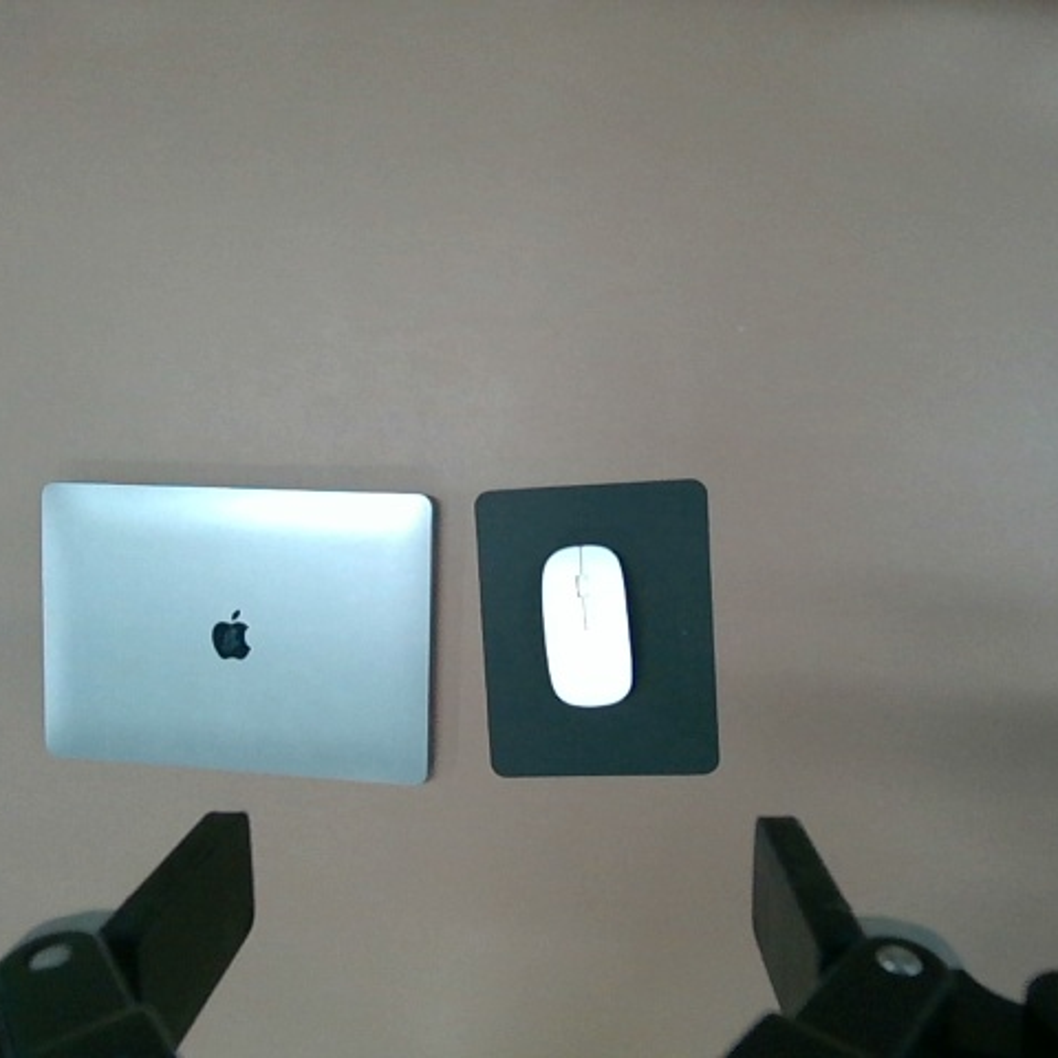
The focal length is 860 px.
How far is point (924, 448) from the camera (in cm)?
57.6
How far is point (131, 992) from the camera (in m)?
0.101
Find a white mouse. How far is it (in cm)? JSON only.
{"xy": [585, 594], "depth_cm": 58.7}
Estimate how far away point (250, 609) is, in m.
0.628
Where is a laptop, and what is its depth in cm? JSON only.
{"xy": [236, 629], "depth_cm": 63.1}
